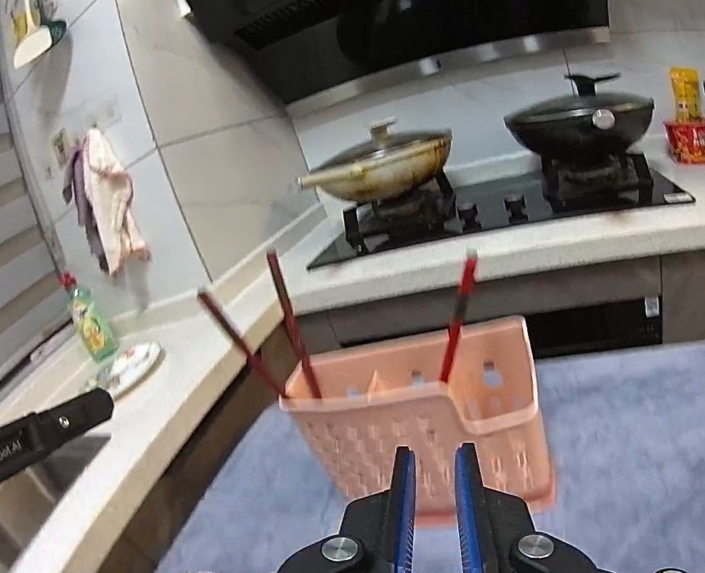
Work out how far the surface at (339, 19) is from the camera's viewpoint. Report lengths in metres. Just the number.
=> 0.973
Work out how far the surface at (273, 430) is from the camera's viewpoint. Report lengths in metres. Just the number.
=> 0.568
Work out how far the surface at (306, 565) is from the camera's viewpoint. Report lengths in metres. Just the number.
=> 0.067
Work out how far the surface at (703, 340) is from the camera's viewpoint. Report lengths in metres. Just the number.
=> 0.609
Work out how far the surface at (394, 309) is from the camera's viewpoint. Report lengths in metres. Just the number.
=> 0.782
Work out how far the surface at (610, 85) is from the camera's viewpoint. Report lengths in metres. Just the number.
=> 0.961
